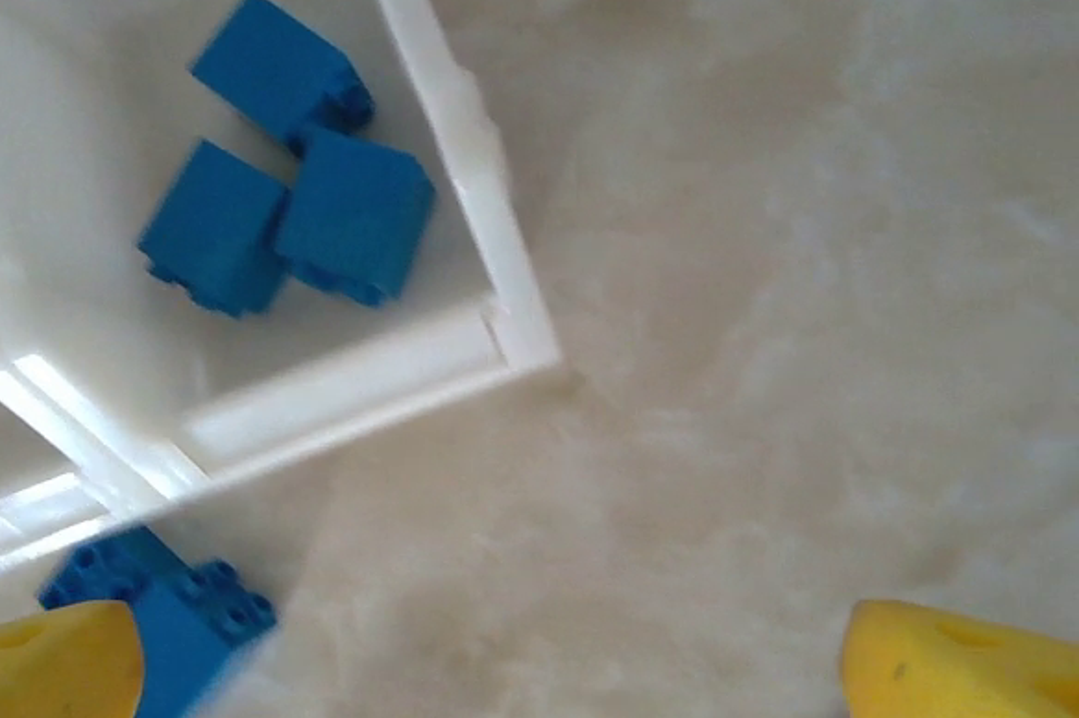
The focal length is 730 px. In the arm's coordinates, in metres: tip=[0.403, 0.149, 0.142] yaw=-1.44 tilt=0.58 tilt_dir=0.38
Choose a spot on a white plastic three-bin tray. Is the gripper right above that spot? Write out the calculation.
White plastic three-bin tray: at (50, 107)
Spot straight below the gripper: (560, 526)
Gap right in the picture: about -0.141 m
Gap up in the picture: about 0.123 m
Picture right, in the arm's axes = (cos(yaw), sin(yaw)) = (cos(-1.44), sin(-1.44)) = (0.130, -0.991)
Picture up, in the arm's axes = (-sin(yaw), cos(yaw)) = (0.991, 0.130)
Move = gap right * picture right + gap up * picture up = -0.141 * (0.130, -0.991) + 0.123 * (0.991, 0.130) = (0.104, 0.156) m
New position = tip + move = (0.403, 0.149) + (0.104, 0.156) = (0.507, 0.305) m
Length of the move = sqrt(0.104^2 + 0.156^2) = 0.187 m
Lined up (within 0.02 m)? 0.187 >= 0.02, so no
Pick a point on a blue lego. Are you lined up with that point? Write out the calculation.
Blue lego: at (289, 80)
Spot straight below the gripper: (560, 526)
Gap right in the picture: about -0.073 m
Gap up in the picture: about 0.132 m
Picture right, in the arm's axes = (cos(yaw), sin(yaw)) = (cos(-1.44), sin(-1.44)) = (0.130, -0.991)
Picture up, in the arm's axes = (-sin(yaw), cos(yaw)) = (0.991, 0.130)
Move = gap right * picture right + gap up * picture up = -0.073 * (0.130, -0.991) + 0.132 * (0.991, 0.130) = (0.121, 0.090) m
New position = tip + move = (0.403, 0.149) + (0.121, 0.090) = (0.524, 0.239) m
Length of the move = sqrt(0.121^2 + 0.090^2) = 0.151 m
Lined up (within 0.02 m)? 0.151 >= 0.02, so no
